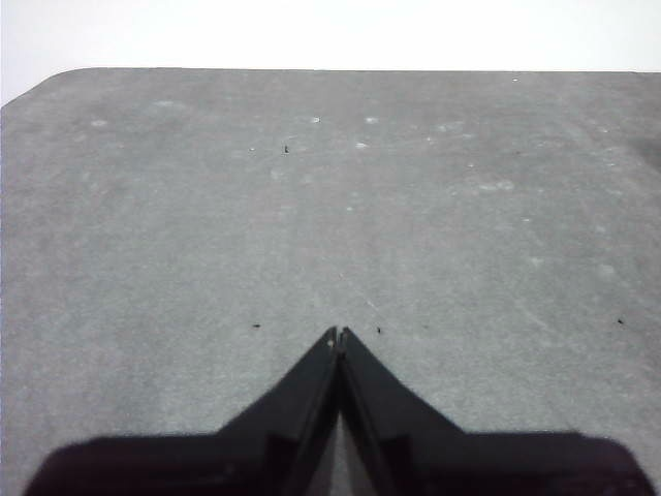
What's the camera-distance offset of the surface at 575,264 beyond the surface at 202,414 in m?
Answer:
0.102 m
I want to know how far the surface at 346,49 is from the camera. I need it in m.
Answer:
0.694 m
From the camera's point of view, is the surface at 180,109 or the surface at 356,289 farther away?
Answer:
the surface at 180,109
